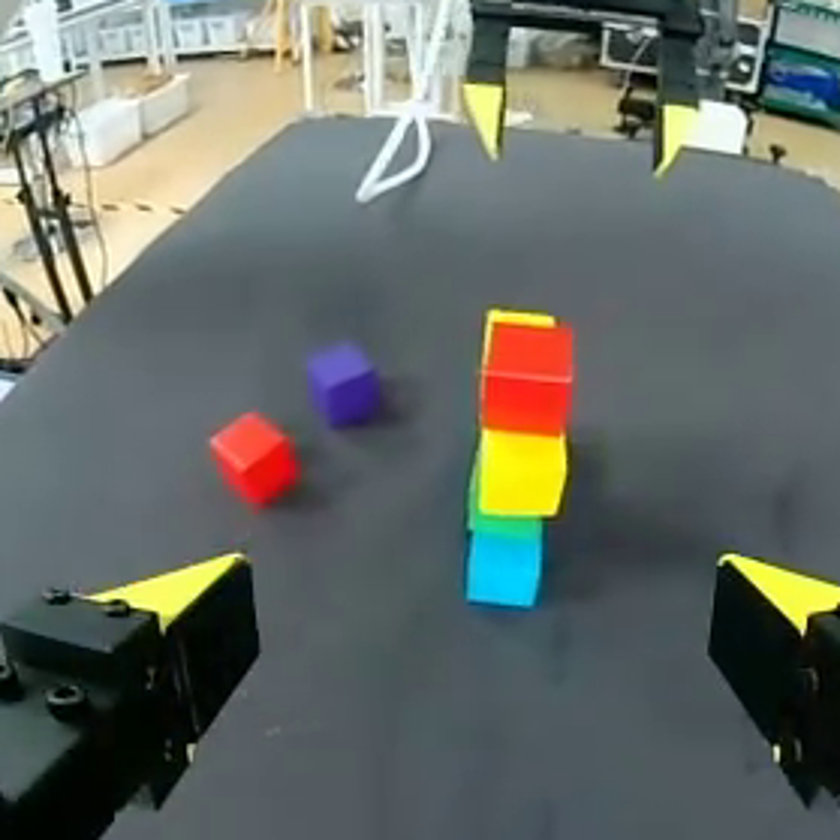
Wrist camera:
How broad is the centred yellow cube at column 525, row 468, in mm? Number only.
31
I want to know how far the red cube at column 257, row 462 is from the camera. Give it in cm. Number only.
28.9
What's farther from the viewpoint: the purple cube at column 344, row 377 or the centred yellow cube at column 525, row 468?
purple cube
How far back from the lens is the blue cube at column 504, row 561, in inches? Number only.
10.1
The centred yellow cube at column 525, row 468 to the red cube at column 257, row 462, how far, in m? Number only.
0.141
